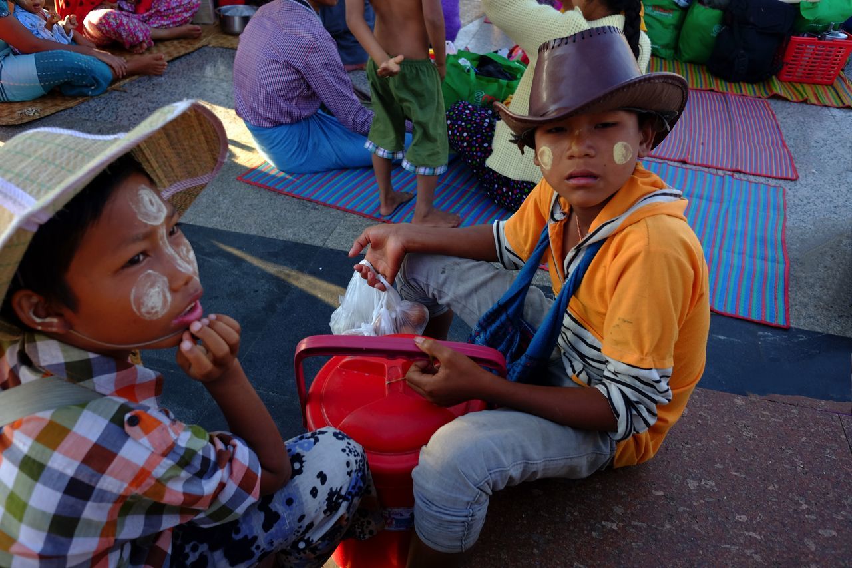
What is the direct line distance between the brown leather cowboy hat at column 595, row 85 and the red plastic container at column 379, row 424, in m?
0.58
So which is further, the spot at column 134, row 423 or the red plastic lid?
red plastic lid
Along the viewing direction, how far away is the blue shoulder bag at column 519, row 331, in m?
1.39
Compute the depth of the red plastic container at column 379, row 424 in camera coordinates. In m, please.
1.26
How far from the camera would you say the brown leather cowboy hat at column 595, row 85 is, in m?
1.15
